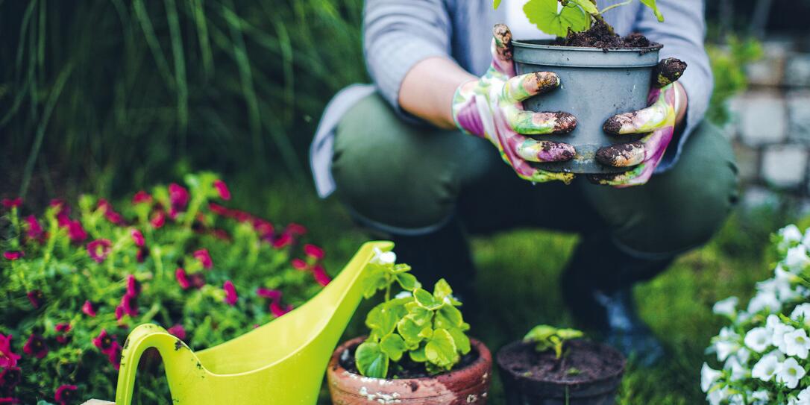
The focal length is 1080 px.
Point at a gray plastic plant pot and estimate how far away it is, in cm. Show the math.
Location: (588, 94)
Edge pixels: (575, 47), (611, 171)
Span in pixels = sqrt((611 - 575)^2 + (171 - 47)^2) = 129 px
Physical span: about 12.2 cm
Distance from the camera = focal length * physical span / span in pixels = 1080 * 12.2 / 129 = 102.1 cm
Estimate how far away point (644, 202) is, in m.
1.270
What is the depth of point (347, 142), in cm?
130.3
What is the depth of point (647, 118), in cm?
102.8
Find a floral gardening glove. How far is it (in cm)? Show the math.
Location: (509, 116)
Edge pixels: (493, 29), (564, 181)
Span in pixels = sqrt((564 - 493)^2 + (181 - 29)^2) = 168 px
Physical span: about 16.4 cm
Distance from the camera = focal length * physical span / span in pixels = 1080 * 16.4 / 168 = 105.4 cm
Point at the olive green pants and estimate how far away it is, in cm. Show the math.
Location: (497, 198)
Edge pixels: (332, 165), (731, 207)
Span in pixels = sqrt((731 - 332)^2 + (207 - 165)^2) = 401 px
Physical span: about 48.0 cm
Distance from the camera = focal length * physical span / span in pixels = 1080 * 48.0 / 401 = 129.3 cm
